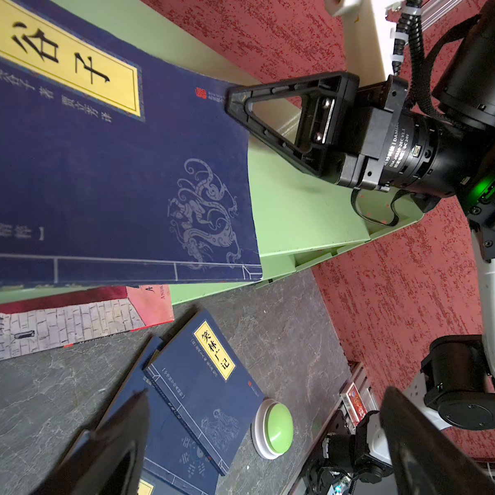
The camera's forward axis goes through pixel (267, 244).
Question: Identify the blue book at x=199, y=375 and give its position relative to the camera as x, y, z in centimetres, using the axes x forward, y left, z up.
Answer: (41.9, 10.1, -18.3)

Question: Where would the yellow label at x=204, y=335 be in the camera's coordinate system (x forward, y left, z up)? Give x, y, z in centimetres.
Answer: (45.0, 10.0, -13.7)

